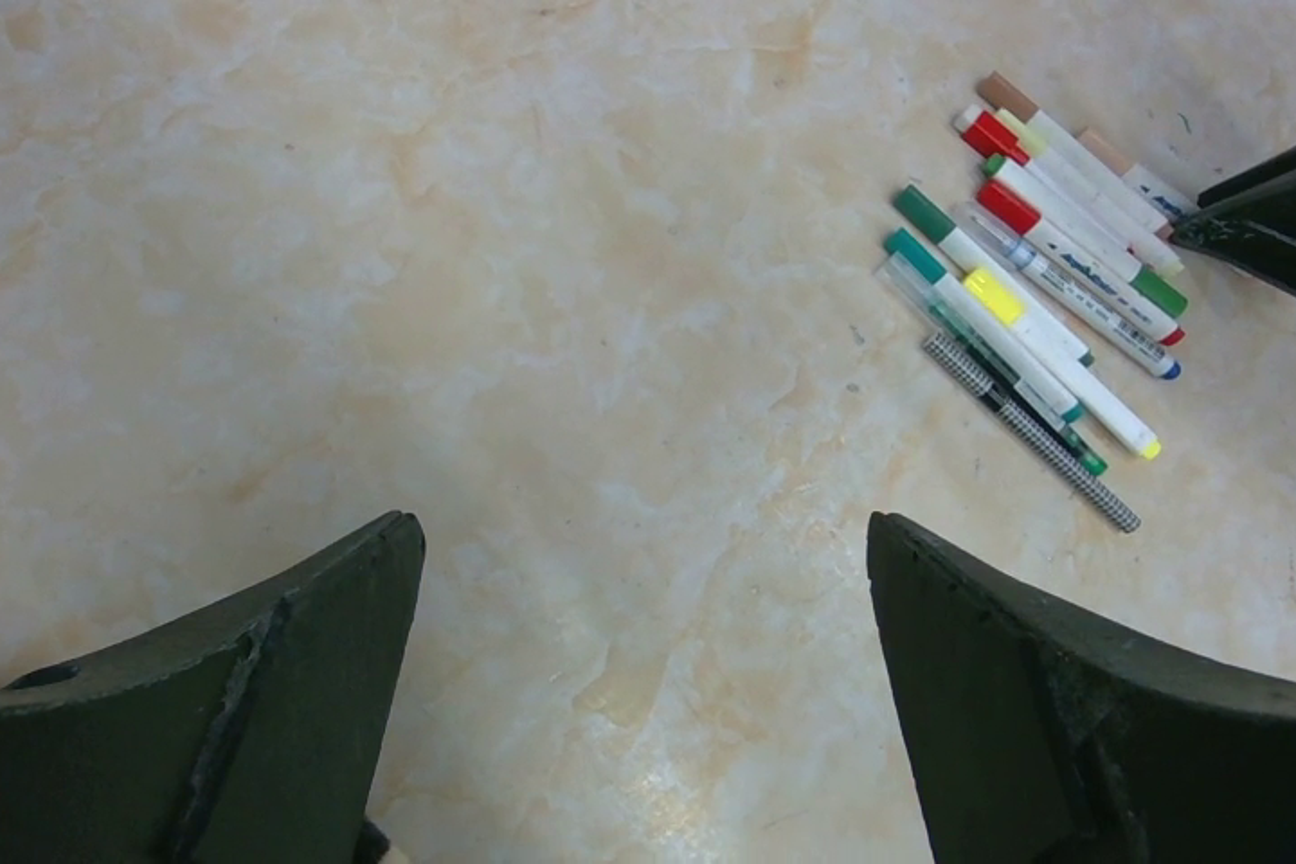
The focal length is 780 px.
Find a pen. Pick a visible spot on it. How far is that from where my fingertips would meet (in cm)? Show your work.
Where the fingertips would meet: at (640, 533), depth ~ 14.9 cm
Pen: at (949, 355), depth ~ 35.9 cm
Forward = object depth - fingertip depth = 35.9 - 14.9 = 21.0 cm
Right of the fingertips ~ 14.3 cm
Down from the fingertips ~ -5.5 cm
Straight-line distance = sqrt(forward**2 + right**2 + down**2) = sqrt(21.0**2 + 14.3**2 + (-5.5)**2) = 26.0 cm
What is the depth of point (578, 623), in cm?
31.4
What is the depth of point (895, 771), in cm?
32.3
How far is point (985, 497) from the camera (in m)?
0.355
